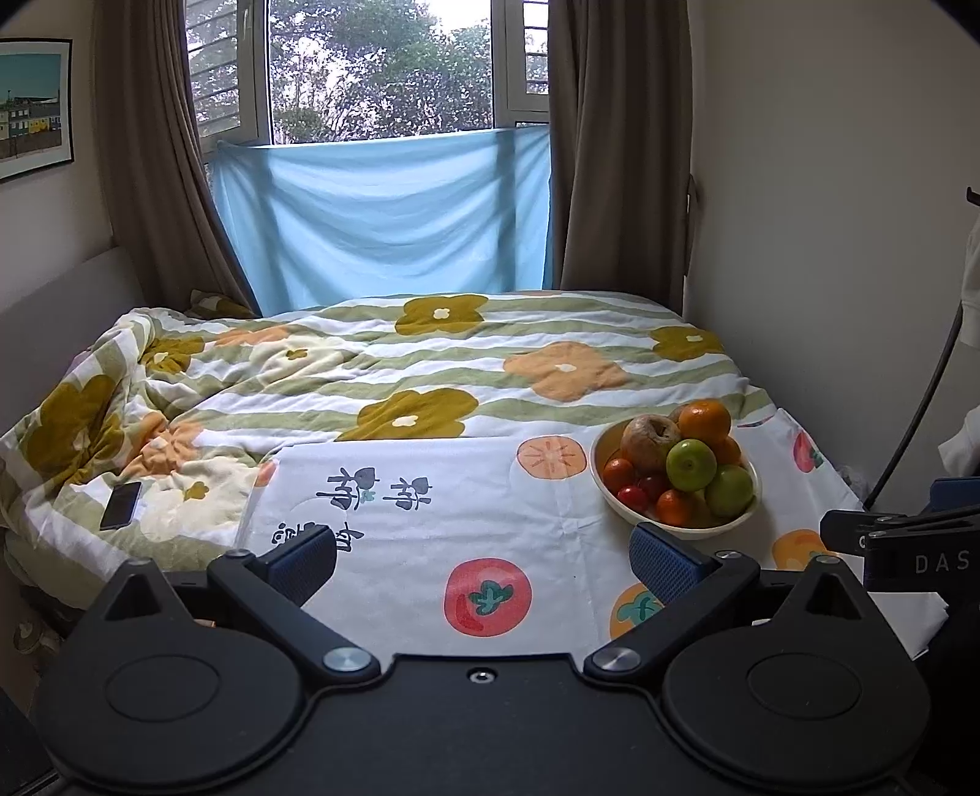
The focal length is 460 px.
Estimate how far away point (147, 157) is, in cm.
112.0
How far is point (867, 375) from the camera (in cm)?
74.6
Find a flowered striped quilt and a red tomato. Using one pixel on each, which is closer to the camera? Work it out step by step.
Flowered striped quilt: at (178, 405), depth ~ 97.4 cm
Red tomato: at (488, 595), depth ~ 37.8 cm
Compare the depths: 37.8 < 97.4
Closer to the camera: red tomato
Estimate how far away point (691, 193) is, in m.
1.327
